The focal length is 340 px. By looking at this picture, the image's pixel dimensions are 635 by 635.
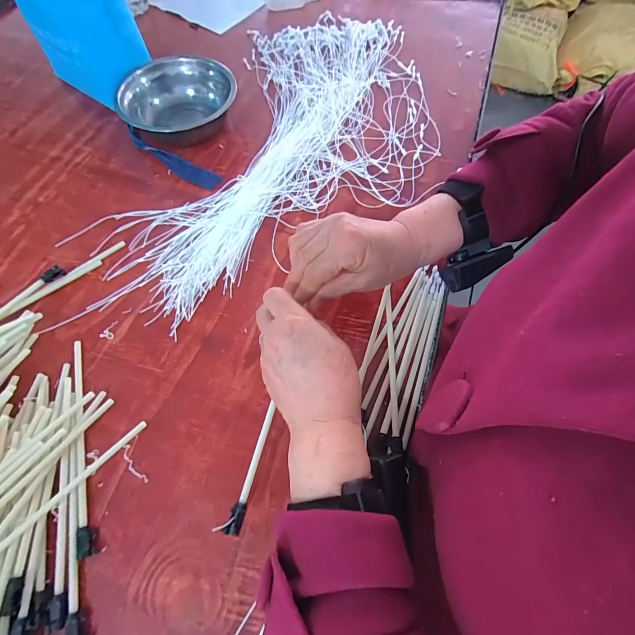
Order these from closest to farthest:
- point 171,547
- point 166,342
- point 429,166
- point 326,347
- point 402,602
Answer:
point 402,602 < point 326,347 < point 171,547 < point 166,342 < point 429,166

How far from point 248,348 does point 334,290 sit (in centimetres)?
11.4

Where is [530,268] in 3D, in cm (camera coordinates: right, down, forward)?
(13.8, -3.2, 22.2)

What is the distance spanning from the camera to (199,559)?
283mm

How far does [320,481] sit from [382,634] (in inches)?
3.00

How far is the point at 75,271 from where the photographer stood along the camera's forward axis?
1.308 ft

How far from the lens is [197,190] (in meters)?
0.461

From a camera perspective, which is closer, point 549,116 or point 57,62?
point 549,116

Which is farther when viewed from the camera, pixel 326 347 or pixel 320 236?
pixel 320 236

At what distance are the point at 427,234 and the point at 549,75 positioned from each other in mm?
1875

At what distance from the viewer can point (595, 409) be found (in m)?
0.133

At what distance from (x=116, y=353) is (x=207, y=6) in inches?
28.73

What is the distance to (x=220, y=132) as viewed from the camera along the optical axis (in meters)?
0.498

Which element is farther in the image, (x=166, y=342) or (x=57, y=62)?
(x=57, y=62)

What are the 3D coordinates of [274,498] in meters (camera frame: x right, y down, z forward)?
(-0.038, 0.159, 0.302)

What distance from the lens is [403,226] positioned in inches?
12.72

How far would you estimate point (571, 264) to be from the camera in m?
0.184

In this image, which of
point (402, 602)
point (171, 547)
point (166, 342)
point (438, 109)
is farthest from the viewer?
point (438, 109)

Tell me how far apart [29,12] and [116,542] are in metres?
0.653

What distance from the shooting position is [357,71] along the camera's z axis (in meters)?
0.550

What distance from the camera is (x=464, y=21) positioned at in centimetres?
64.1

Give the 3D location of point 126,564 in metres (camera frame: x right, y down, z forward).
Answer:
(-0.156, 0.203, 0.282)

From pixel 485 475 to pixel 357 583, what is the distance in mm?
86
